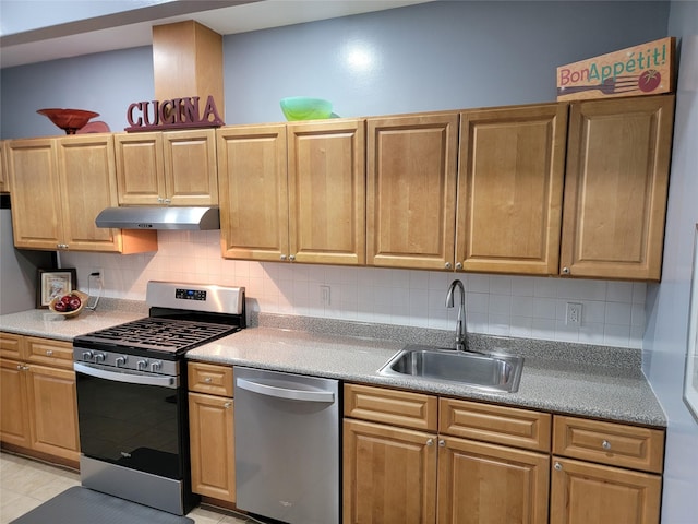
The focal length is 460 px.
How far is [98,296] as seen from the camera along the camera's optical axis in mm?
3510

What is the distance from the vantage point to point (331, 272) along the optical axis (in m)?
2.80

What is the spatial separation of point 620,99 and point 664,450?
4.47ft

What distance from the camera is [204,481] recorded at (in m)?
2.52

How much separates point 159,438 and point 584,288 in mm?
2359

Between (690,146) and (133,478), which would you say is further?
(133,478)

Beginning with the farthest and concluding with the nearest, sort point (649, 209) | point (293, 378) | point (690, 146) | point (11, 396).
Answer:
point (11, 396), point (293, 378), point (649, 209), point (690, 146)

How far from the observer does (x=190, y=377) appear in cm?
248

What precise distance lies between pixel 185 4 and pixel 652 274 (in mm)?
2296

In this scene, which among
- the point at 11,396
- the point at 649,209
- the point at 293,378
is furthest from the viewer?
the point at 11,396

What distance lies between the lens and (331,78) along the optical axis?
2.67 meters

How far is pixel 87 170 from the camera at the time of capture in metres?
2.95

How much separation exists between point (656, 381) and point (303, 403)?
153cm

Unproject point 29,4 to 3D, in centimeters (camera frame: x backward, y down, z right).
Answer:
(-231, -129, -160)

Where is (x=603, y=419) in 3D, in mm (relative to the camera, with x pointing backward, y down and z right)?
(-1772, 605, 978)

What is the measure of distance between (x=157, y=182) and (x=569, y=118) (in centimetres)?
223

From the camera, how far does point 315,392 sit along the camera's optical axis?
7.16 ft

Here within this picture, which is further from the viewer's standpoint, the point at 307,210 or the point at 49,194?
the point at 49,194

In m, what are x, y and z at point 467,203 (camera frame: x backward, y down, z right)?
(-2.15, -0.27, 0.55)

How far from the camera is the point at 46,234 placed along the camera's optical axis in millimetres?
3145

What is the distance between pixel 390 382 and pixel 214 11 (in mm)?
2161

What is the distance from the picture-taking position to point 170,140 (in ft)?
8.80

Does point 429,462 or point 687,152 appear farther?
point 429,462
